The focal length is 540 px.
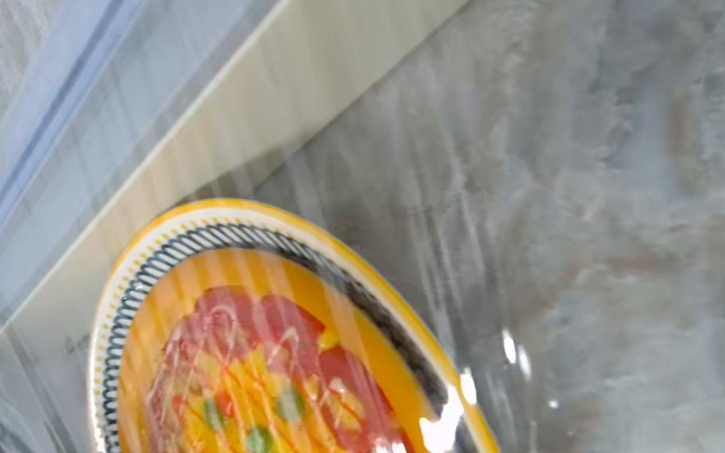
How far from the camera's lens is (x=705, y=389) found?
0.416 feet

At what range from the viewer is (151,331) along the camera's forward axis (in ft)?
0.721

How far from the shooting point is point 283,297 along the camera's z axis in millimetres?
179

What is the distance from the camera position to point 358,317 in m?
0.158

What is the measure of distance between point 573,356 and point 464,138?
0.066 meters

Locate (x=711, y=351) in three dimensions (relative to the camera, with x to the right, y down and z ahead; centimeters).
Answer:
(8.4, 2.8, 12.6)

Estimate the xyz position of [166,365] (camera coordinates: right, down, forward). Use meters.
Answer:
(-0.080, 0.054, 0.218)

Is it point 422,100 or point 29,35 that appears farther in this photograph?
point 29,35

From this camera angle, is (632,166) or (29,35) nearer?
(632,166)

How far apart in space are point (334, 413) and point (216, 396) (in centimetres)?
5.9

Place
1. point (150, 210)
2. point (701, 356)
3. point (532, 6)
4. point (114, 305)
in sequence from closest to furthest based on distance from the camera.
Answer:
point (701, 356) → point (532, 6) → point (150, 210) → point (114, 305)

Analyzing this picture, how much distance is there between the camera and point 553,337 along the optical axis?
0.149 meters

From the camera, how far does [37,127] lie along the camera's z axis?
0.626 feet

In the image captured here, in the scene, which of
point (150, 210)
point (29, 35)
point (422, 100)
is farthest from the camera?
point (29, 35)

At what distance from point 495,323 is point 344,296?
0.149 ft

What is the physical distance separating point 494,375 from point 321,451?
0.203ft

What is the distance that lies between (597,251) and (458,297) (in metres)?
0.043

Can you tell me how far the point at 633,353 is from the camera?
0.448 ft

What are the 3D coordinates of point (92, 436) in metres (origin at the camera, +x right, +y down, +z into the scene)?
(-0.122, 0.089, 0.240)

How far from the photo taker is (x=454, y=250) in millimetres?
167

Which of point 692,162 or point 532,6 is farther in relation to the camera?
point 532,6

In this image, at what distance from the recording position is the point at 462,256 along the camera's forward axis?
16.5cm

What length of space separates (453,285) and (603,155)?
54mm
